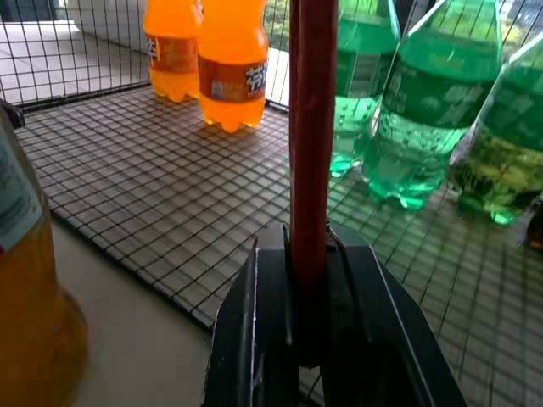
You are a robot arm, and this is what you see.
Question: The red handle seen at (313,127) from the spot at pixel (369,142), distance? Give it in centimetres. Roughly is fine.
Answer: About 22 cm

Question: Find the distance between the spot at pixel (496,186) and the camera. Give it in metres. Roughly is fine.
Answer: About 0.24 m

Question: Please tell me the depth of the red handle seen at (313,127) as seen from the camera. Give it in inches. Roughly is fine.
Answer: About 2 in

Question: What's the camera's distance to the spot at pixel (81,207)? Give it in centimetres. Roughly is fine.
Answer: About 22 cm

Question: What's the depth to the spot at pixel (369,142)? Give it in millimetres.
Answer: About 265 mm

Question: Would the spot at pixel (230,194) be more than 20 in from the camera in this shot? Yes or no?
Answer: No

